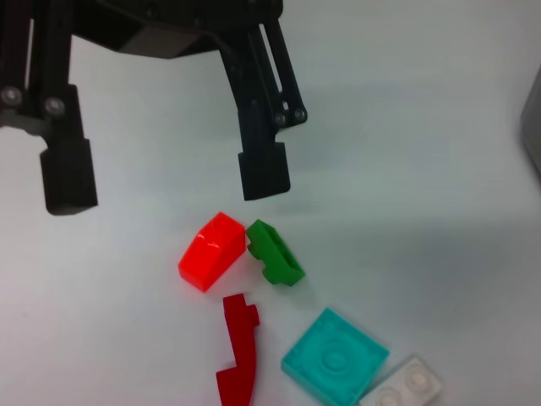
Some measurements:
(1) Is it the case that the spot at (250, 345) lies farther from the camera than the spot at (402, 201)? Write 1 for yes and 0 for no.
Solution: 0
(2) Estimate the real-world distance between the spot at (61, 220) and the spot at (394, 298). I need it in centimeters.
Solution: 16.9 centimeters
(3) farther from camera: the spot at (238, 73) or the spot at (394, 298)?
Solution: the spot at (394, 298)
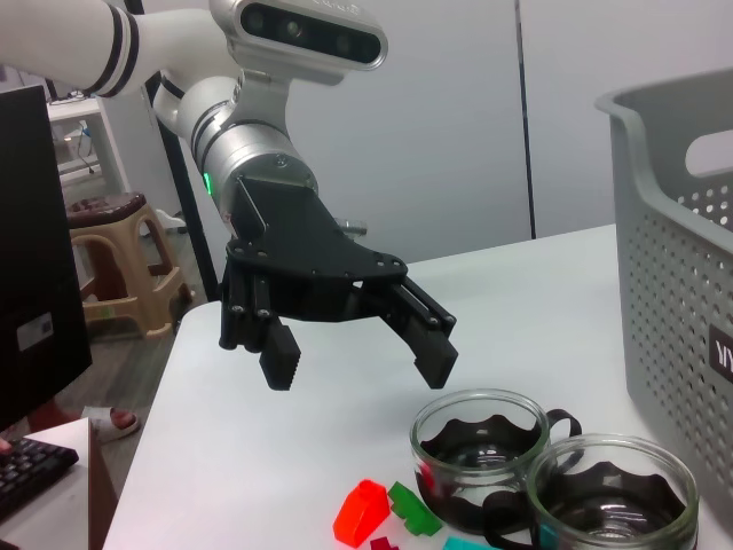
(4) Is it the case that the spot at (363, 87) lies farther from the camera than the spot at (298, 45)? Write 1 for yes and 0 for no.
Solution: 1
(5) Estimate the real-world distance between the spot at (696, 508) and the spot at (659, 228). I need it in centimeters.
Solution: 12.7 centimeters
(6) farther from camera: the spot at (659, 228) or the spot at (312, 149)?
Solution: the spot at (312, 149)
